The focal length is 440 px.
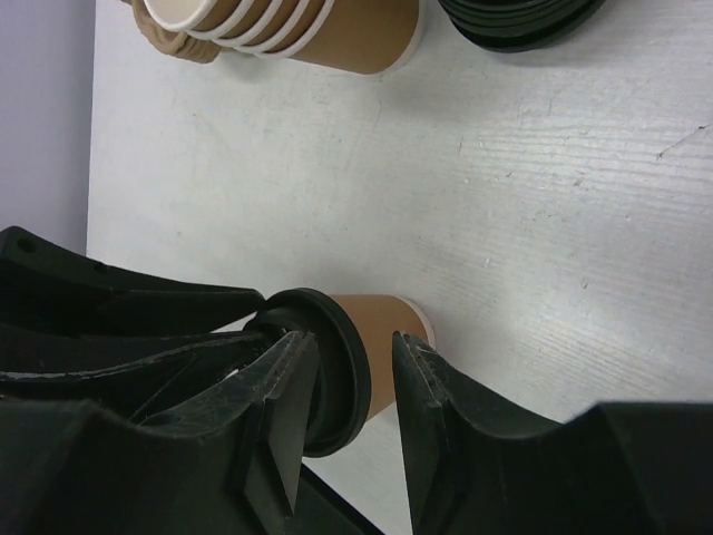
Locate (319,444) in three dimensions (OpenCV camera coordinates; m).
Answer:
(-0.017, 0.088, 0.216)

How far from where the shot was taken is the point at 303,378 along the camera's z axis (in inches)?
5.18

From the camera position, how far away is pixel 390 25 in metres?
0.247

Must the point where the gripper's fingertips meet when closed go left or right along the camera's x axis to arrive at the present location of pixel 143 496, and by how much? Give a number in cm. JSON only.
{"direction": "left", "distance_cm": 1.8}

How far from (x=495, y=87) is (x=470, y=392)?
0.210 metres

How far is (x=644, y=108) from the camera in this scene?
201 millimetres

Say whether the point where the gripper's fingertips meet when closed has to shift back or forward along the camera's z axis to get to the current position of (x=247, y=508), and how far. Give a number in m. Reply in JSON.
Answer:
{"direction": "back", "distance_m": 0.080}

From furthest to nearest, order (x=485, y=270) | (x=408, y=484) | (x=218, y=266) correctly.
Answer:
(x=218, y=266) → (x=485, y=270) → (x=408, y=484)

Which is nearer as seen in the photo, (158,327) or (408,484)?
(408,484)

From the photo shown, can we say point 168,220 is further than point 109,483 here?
Yes

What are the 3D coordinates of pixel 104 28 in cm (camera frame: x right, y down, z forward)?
(-34.5, -32.8, 59.9)

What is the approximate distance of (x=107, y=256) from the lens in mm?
643

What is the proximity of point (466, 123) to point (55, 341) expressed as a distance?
0.236m

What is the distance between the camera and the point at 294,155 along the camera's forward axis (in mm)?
359

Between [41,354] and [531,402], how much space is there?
237 millimetres

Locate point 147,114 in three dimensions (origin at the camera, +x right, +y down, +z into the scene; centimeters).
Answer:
(-25.1, -18.4, 52.8)

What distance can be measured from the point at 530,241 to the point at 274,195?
0.729ft

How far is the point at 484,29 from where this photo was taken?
204mm

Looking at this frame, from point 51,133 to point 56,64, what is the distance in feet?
0.318

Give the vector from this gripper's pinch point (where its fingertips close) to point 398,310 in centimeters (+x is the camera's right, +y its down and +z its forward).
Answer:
(2.9, 0.7, 11.0)

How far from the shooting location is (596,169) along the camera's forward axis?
216 millimetres

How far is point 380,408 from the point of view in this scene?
22.5 centimetres

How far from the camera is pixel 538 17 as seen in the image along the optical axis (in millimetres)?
189

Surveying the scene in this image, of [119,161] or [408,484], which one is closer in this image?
[408,484]

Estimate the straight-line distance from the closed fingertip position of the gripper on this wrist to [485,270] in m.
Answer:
0.135

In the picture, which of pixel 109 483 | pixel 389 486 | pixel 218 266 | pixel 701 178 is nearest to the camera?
pixel 109 483

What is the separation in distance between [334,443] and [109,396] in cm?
10.8
